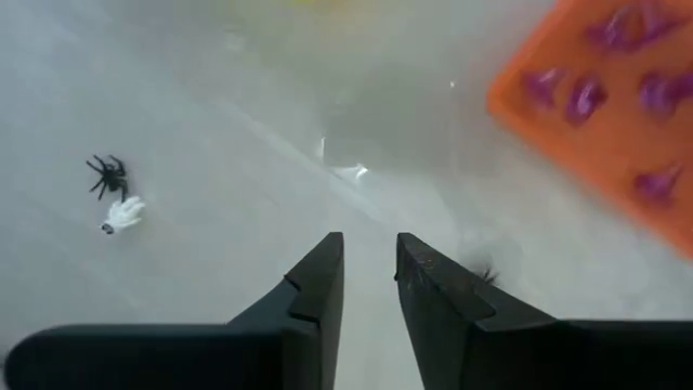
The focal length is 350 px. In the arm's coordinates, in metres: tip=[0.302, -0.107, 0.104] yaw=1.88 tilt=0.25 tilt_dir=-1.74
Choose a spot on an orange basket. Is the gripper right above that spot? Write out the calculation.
Orange basket: pixel (626, 144)
Spot straight below the gripper: (402, 183)
Error right in the image ≈ 0.114 m
Error up in the image ≈ 0.026 m
Image right, in the arm's axes = (cos(yaw), sin(yaw)) = (cos(1.88), sin(1.88)) = (-0.304, 0.953)
Image up, in the arm's axes = (-sin(yaw), cos(yaw)) = (-0.953, -0.304)
Move = error right · image right + error up · image up = 0.114 · (-0.304, 0.953) + 0.026 · (-0.953, -0.304) = (-0.059, 0.101) m
Target = tip + move = (0.302, -0.107) + (-0.059, 0.101) = (0.243, -0.006) m
Distance to move = √((-0.059)² + 0.101²) = 0.117 m
Lined up (within 0.02 m)? 0.117 ≥ 0.02, so no
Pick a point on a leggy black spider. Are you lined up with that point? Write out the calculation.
Leggy black spider: pixel (114, 180)
Spot straight below the gripper: (402, 183)
Error right in the image ≈ -0.193 m
Error up in the image ≈ -0.005 m
Image right, in the arm's axes = (cos(yaw), sin(yaw)) = (cos(1.88), sin(1.88)) = (-0.304, 0.953)
Image up, in the arm's axes = (-sin(yaw), cos(yaw)) = (-0.953, -0.304)
Move = error right · image right + error up · image up = -0.193 · (-0.304, 0.953) + (-0.005) · (-0.953, -0.304) = (0.063, -0.182) m
Target = tip + move = (0.302, -0.107) + (0.063, -0.182) = (0.365, -0.289) m
Distance to move = √(0.063² + (-0.182)²) = 0.193 m
Lined up (within 0.02 m)? 0.193 ≥ 0.02, so no
